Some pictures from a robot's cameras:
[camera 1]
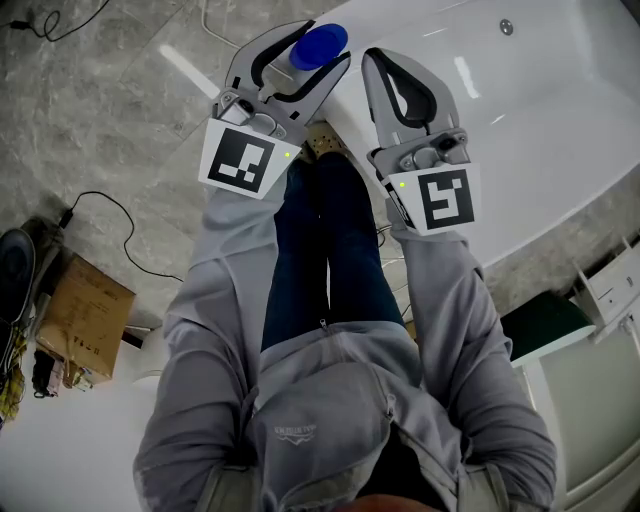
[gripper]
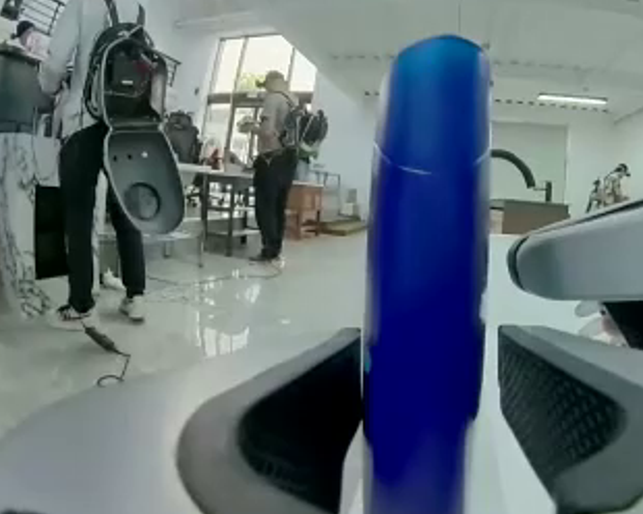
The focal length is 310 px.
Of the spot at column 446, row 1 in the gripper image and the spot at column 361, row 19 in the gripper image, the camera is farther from the spot at column 361, row 19 in the gripper image.
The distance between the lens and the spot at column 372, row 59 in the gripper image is 13.7 feet.
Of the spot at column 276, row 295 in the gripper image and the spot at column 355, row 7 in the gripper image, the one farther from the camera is the spot at column 355, row 7 in the gripper image.
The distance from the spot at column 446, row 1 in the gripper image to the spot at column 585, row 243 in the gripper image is 11.1 feet.
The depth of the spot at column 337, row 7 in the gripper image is 9.6 feet.
